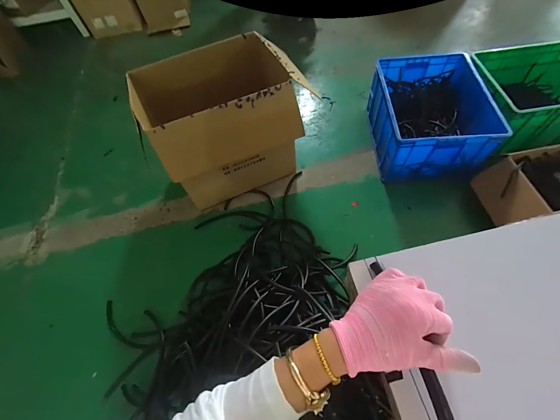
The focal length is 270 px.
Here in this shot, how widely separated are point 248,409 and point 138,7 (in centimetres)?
249.5

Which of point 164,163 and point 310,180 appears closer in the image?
point 164,163

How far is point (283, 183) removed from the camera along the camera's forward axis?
1.216 metres

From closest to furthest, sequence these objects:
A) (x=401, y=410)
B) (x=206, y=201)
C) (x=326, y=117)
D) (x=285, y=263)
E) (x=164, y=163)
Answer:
(x=401, y=410) → (x=164, y=163) → (x=285, y=263) → (x=206, y=201) → (x=326, y=117)

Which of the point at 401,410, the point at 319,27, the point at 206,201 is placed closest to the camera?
the point at 401,410

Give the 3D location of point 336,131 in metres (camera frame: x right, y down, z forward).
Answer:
(0.296, -0.407, 1.383)

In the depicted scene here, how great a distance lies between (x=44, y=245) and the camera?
1.103 meters

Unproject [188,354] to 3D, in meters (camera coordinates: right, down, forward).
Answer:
(-0.295, 0.465, 0.858)

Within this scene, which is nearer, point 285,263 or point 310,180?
point 285,263

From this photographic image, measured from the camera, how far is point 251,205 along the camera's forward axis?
3.860ft

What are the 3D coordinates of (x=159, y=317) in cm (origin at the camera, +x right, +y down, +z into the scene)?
(-45.7, 41.1, 101.4)

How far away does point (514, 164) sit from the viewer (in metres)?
0.971

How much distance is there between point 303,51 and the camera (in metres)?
1.669

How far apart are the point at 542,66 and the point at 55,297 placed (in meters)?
2.325

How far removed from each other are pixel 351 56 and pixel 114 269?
1725mm

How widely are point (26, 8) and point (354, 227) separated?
233.1 centimetres

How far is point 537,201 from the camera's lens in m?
0.915

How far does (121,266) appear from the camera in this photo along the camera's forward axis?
1102 millimetres

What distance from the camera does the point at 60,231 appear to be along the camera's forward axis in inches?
45.05

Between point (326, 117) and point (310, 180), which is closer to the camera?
point (310, 180)

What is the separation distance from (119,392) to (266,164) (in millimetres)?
948

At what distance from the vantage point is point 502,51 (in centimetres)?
115.5

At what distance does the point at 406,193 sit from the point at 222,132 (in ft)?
2.705
